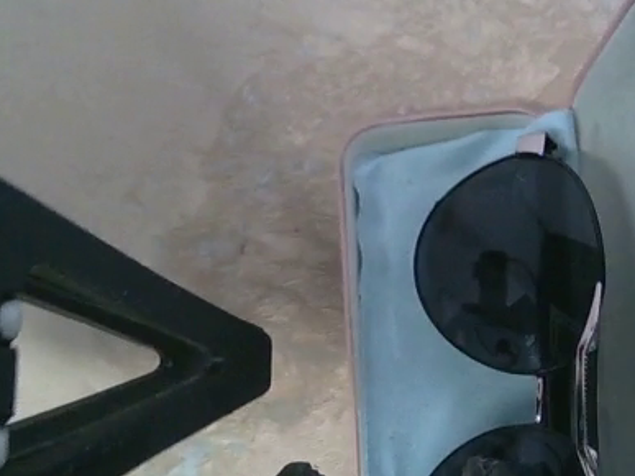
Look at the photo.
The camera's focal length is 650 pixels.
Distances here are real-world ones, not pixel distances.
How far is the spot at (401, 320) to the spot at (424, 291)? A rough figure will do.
2 centimetres.

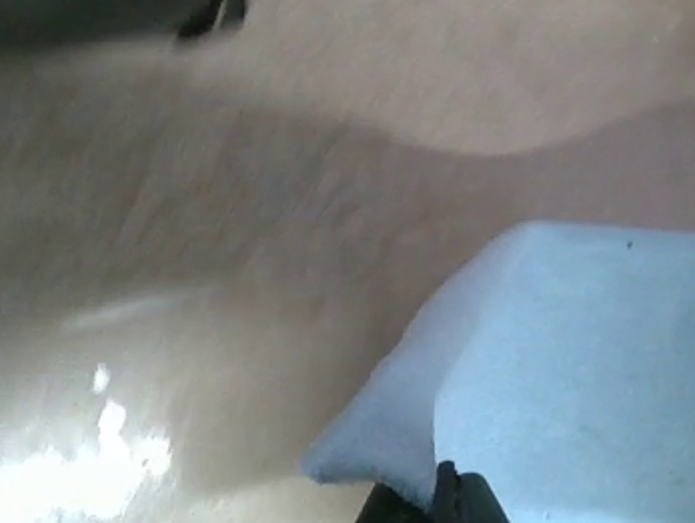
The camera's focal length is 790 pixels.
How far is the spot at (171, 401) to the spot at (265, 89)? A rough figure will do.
6 centimetres.

